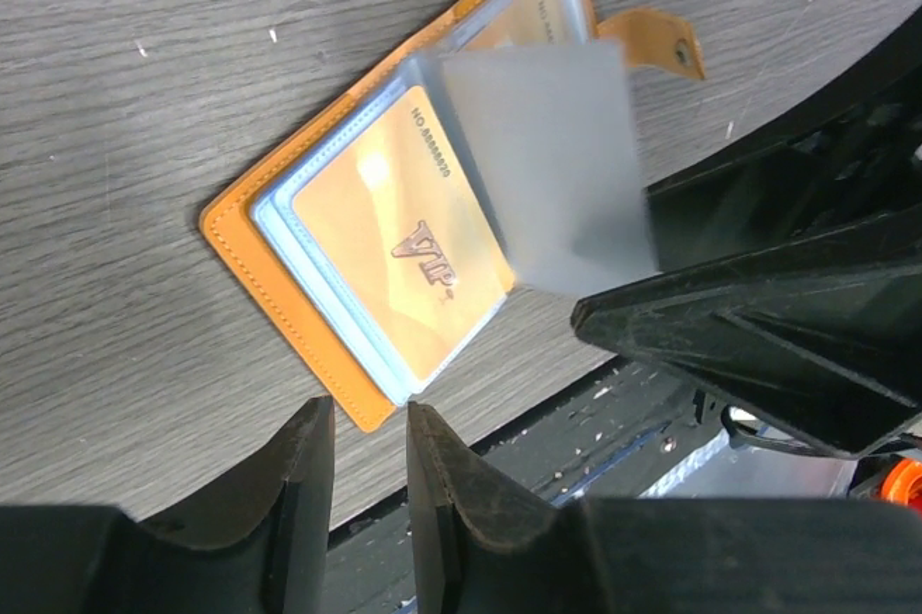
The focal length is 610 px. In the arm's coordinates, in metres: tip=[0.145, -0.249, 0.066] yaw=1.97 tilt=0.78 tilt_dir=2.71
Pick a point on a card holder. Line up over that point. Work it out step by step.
Card holder: at (335, 344)
Spot straight below the gripper: (265, 345)
Gap right in the picture ≈ 0.021 m
Gap up in the picture ≈ -0.004 m
Picture right, in the arm's axes = (cos(yaw), sin(yaw)) = (cos(1.97), sin(1.97)) = (-0.389, 0.921)
Picture up, in the arm's axes = (-sin(yaw), cos(yaw)) = (-0.921, -0.389)
Move = gap right · picture right + gap up · picture up = 0.021 · (-0.389, 0.921) + (-0.004) · (-0.921, -0.389) = (-0.004, 0.021) m
New position = tip + move = (0.145, -0.249) + (-0.004, 0.021) = (0.141, -0.228) m
Length of the move = √((-0.004)² + 0.021²) = 0.021 m
Lined up before moving (within 0.02 m)? 0.021 ≥ 0.02, so no
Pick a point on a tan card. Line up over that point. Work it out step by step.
Tan card: at (388, 210)
Spot straight below the gripper: (265, 345)
Gap right in the picture ≈ 0.037 m
Gap up in the picture ≈ 0.040 m
Picture right, in the arm's axes = (cos(yaw), sin(yaw)) = (cos(1.97), sin(1.97)) = (-0.389, 0.921)
Picture up, in the arm's axes = (-sin(yaw), cos(yaw)) = (-0.921, -0.389)
Move = gap right · picture right + gap up · picture up = 0.037 · (-0.389, 0.921) + 0.040 · (-0.921, -0.389) = (-0.051, 0.019) m
New position = tip + move = (0.145, -0.249) + (-0.051, 0.019) = (0.094, -0.230) m
Length of the move = √((-0.051)² + 0.019²) = 0.054 m
Lined up before moving (within 0.02 m)? 0.054 ≥ 0.02, so no
